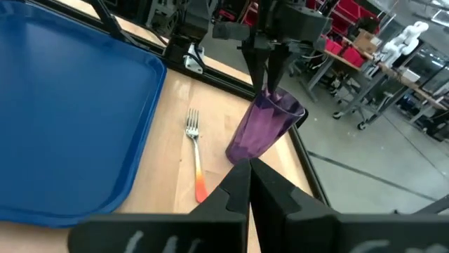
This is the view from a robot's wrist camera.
Want the tray at [81, 83] farther from the image centre? Push it from which side, right or left?
right
Seen from the camera, would moving rightward make the gripper's sideways miss of the purple cup worse?
no
Swinging the camera left or right would put the tray at [81, 83] closer to the centre of view. Which is it?
left
